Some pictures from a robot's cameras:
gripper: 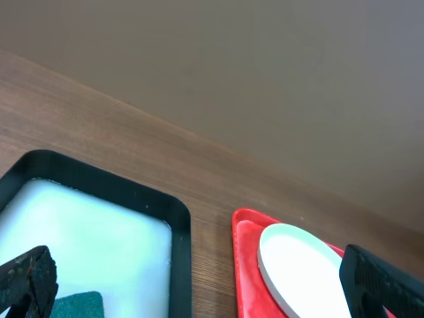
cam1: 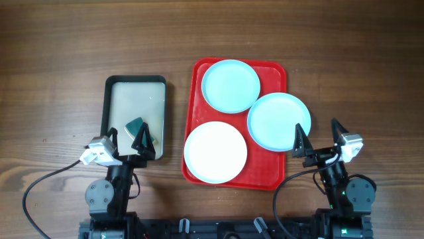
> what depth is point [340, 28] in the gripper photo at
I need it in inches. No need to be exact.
21 inches
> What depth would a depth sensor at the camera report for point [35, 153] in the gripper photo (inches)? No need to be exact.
11 inches
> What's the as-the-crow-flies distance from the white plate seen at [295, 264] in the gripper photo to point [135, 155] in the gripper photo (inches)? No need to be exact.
11 inches
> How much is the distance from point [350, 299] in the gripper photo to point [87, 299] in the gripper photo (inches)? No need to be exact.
7 inches
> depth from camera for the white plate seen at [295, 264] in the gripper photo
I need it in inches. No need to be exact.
16 inches
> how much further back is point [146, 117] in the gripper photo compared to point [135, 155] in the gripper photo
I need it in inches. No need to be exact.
5 inches
